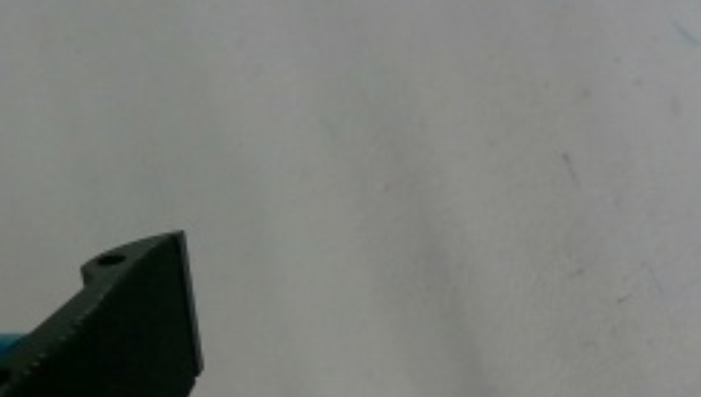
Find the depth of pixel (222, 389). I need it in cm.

Pixel (222, 389) sits about 23.7cm away.

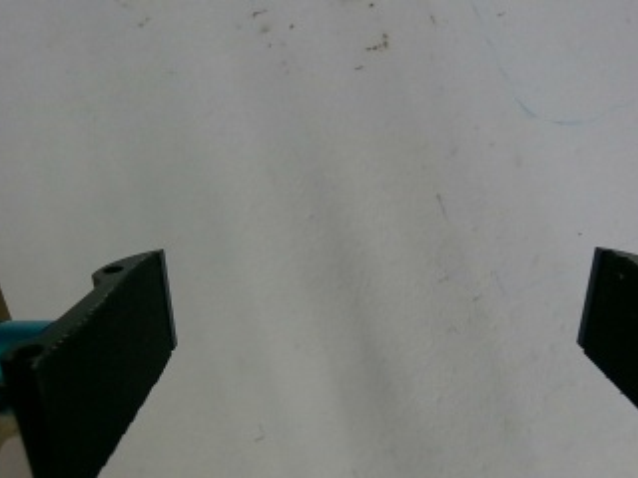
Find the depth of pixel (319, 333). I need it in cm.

Pixel (319, 333) sits about 23.4cm away.

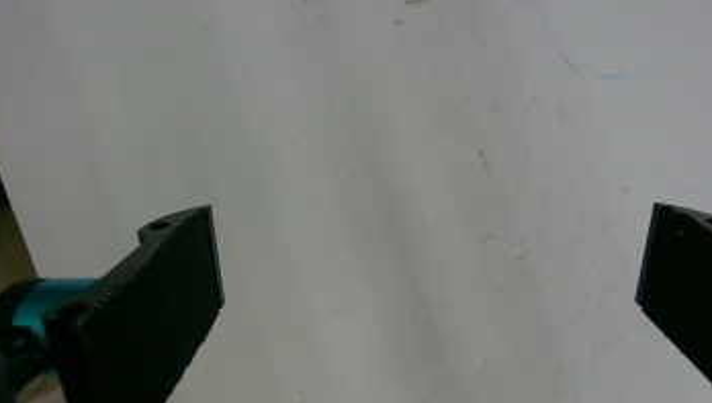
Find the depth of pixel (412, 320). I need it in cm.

Pixel (412, 320) sits about 23.4cm away.

